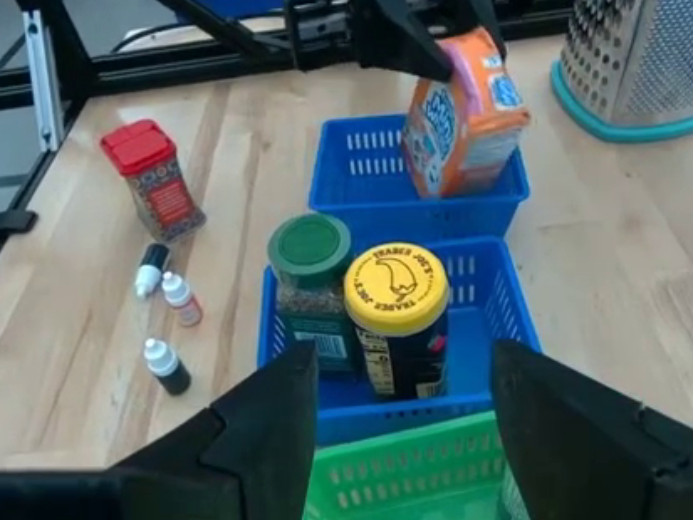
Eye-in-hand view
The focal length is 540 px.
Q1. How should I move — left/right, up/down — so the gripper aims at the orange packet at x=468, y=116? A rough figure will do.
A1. It needs 5 cm right and 3 cm up.

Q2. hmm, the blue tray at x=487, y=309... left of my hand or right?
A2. The answer is right.

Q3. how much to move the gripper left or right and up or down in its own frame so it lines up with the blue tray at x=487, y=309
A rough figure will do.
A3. The gripper should go 8 cm right and 9 cm down.

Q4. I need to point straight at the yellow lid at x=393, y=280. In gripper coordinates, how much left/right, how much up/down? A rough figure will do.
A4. You'd move 1 cm right and 4 cm down.

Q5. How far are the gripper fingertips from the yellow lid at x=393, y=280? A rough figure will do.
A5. 15 cm, roughly.

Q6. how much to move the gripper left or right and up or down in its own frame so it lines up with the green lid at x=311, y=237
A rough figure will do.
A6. Move 3 cm left and 3 cm down.

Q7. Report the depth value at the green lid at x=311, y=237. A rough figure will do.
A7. It's roughly 29 cm from the lens.

